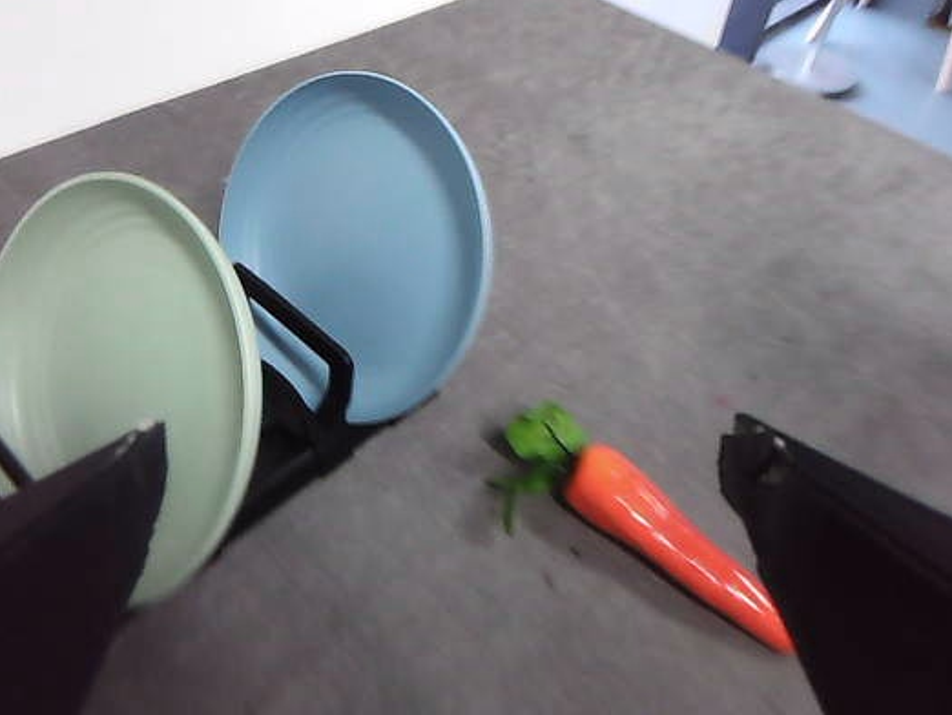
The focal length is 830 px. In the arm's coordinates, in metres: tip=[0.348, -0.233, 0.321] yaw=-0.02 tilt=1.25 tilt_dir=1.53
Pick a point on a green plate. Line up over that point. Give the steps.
Green plate: pixel (110, 349)
Where the gripper would land: below the image
Gap right in the image ≈ -0.161 m
Gap up in the image ≈ 0.226 m
Image right, in the arm's axes = (cos(yaw), sin(yaw)) = (cos(-0.02), sin(-0.02)) = (1.000, -0.020)
Image up, in the arm's axes = (-sin(yaw), cos(yaw)) = (0.020, 1.000)
Move = gap right × image right + gap up × image up = -0.161 × (1.000, -0.020) + 0.226 × (0.020, 1.000) = (-0.156, 0.229) m
Goal = tip + move = (0.348, -0.233) + (-0.156, 0.229) = (0.192, -0.004) m
Distance to move = √((-0.156)² + 0.229²) = 0.277 m
Lined up before the move (within 0.02 m)? 0.277 ≥ 0.02, so no
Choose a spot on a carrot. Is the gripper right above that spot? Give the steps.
Carrot: pixel (664, 526)
Where the gripper would land: below the image
Gap right in the image ≈ 0.137 m
Gap up in the image ≈ 0.182 m
Image right, in the arm's axes = (cos(yaw), sin(yaw)) = (cos(-0.02), sin(-0.02)) = (1.000, -0.020)
Image up, in the arm's axes = (-sin(yaw), cos(yaw)) = (0.020, 1.000)
Move = gap right × image right + gap up × image up = 0.137 × (1.000, -0.020) + 0.182 × (0.020, 1.000) = (0.141, 0.179) m
Goal = tip + move = (0.348, -0.233) + (0.141, 0.179) = (0.489, -0.054) m
Distance to move = √(0.141² + 0.179²) = 0.228 m
Lined up (within 0.02 m)? 0.228 ≥ 0.02, so no
